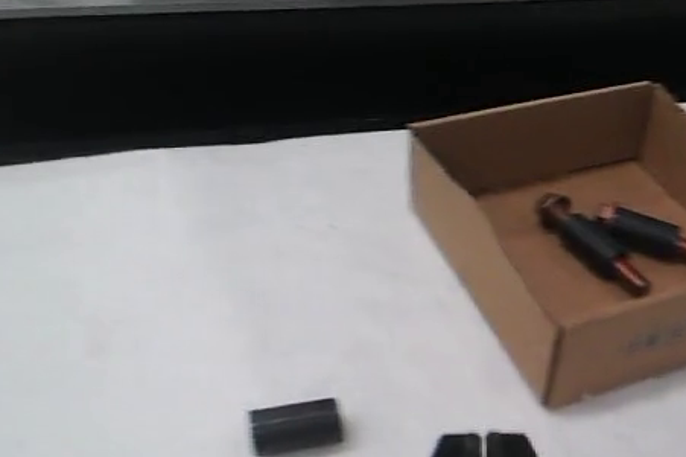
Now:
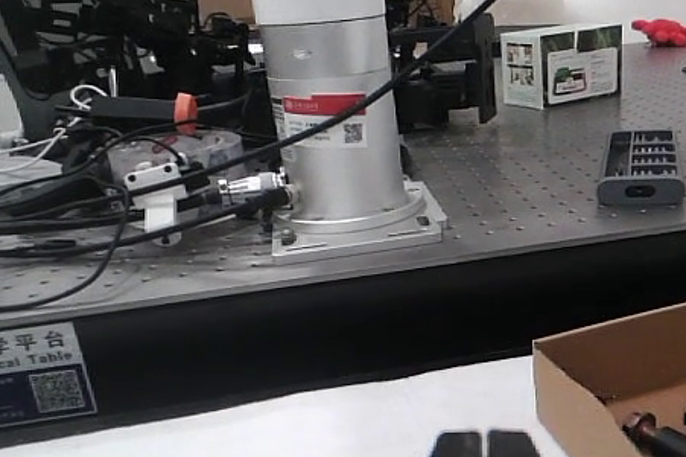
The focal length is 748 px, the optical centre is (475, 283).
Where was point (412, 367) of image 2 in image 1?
[269, 129]
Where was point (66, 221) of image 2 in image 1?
out of view
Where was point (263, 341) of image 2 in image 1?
[80, 81]
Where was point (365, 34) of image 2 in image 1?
out of view
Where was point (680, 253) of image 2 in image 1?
[575, 25]
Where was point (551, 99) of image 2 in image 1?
out of view
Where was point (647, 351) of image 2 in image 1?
[531, 143]
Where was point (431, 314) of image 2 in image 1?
[290, 68]
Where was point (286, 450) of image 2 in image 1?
[117, 224]
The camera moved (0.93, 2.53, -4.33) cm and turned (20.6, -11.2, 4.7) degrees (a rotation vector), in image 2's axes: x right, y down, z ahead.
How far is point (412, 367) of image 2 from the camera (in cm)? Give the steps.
Match in image 1: (269, 129)
Lens distortion: small
Corrected for the turn = (269, 129) rotated by (-20.6, 11.2, -4.7) degrees = (422, 413)
Parallax in y = 413 − 367 = 46 px
Pixels from centre = 413 − 283 = 130 px
Depth = (focal length × move down − pixels from centre × move ahead) ÷ parallax = (748 × 2.53 − 130 × (-4.33)) ÷ 46 = (1892.44 − (-562.9)) ÷ 46 = 2455.34 ÷ 46 = 53.4 cm
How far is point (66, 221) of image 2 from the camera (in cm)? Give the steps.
Match in image 1: out of view, so can't triangulate
Depth by eye ≈ 58.6 cm
